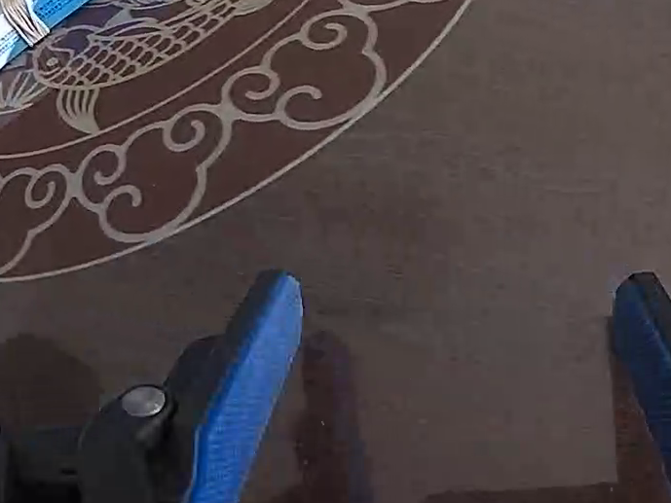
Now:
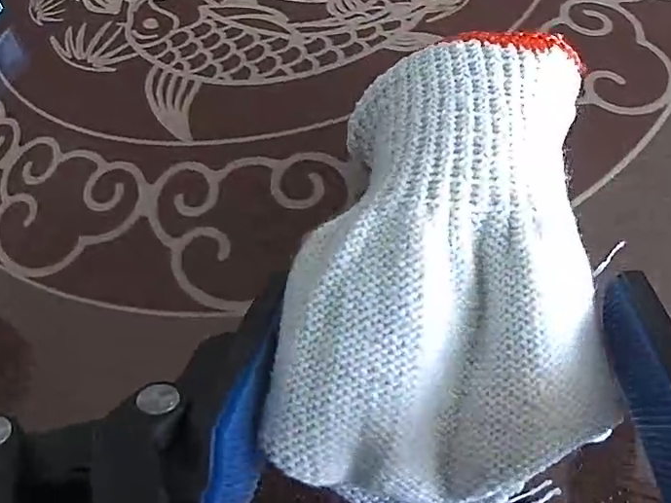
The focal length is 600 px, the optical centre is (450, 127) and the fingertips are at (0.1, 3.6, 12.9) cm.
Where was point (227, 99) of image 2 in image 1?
[121, 92]
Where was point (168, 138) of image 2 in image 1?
[81, 136]
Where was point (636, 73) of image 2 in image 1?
out of view
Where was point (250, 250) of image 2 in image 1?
[156, 190]
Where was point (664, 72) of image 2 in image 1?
out of view
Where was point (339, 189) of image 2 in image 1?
[216, 125]
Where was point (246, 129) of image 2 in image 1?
[139, 108]
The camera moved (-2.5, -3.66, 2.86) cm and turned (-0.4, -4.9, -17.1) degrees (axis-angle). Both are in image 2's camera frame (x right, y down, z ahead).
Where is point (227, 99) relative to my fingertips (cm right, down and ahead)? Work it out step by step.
Same point in image 1: (121, 92)
Lens distortion: too large to triangulate
Estimated depth ≈ 16.9 cm
Right of the camera ≈ -6.6 cm
Down from the camera ≈ -0.8 cm
From the fingertips = (right, down, depth) − fingertips = (-6.6, -0.8, 16.9) − (0.1, 3.6, 12.9) = (-6.7, -4.4, 4.0) cm
If I closed now, would that point be between the fingertips? no
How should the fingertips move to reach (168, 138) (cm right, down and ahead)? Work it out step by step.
Same point in image 1: (81, 136)
Lens distortion: too large to triangulate
Estimated depth ≈ 16.0 cm
Right of the camera ≈ -8.2 cm
Down from the camera ≈ 0.3 cm
From the fingertips = (right, down, depth) − fingertips = (-8.2, 0.3, 16.0) − (0.1, 3.6, 12.9) = (-8.3, -3.3, 3.1) cm
If I closed now, would that point be between the fingertips? no
